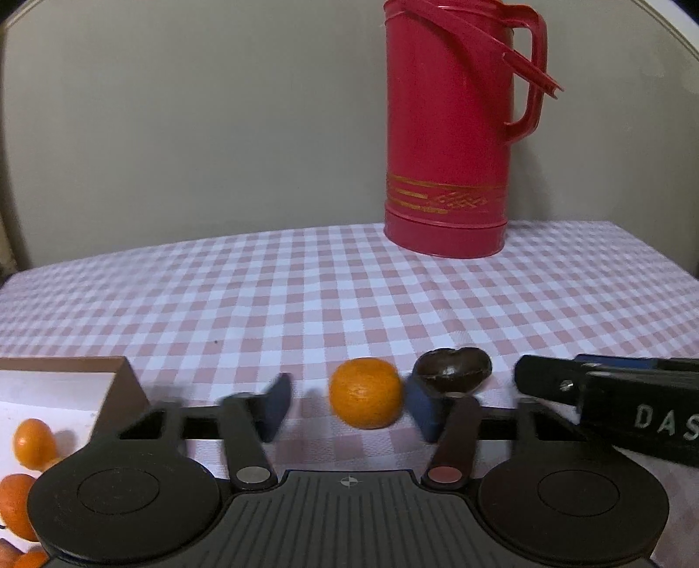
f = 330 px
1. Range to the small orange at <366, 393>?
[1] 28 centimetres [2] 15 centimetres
[2] 15 centimetres
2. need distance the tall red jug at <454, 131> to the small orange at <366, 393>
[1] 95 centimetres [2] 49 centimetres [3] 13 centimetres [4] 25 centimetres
[4] 25 centimetres
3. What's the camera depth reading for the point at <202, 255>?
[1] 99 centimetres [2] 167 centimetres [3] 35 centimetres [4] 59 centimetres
[3] 35 centimetres
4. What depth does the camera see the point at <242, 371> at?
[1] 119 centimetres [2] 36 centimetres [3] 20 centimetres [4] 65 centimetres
[3] 20 centimetres
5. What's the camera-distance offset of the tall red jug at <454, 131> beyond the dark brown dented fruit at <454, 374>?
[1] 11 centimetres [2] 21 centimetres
[1] 11 centimetres
